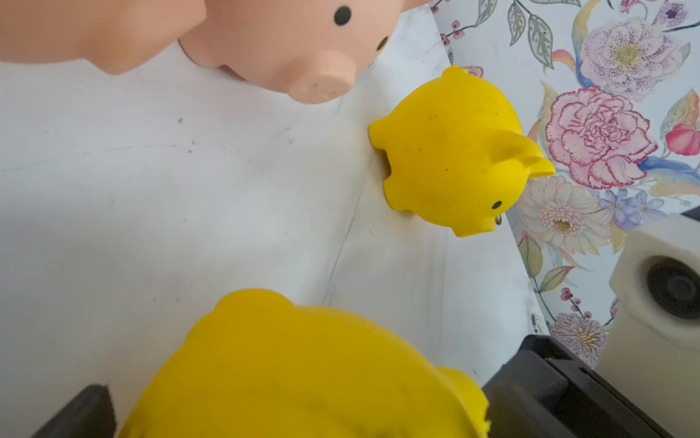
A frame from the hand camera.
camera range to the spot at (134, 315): 134 mm
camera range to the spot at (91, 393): 86 mm
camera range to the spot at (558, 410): 173 mm
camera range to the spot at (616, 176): 685 mm
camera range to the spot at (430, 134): 298 mm
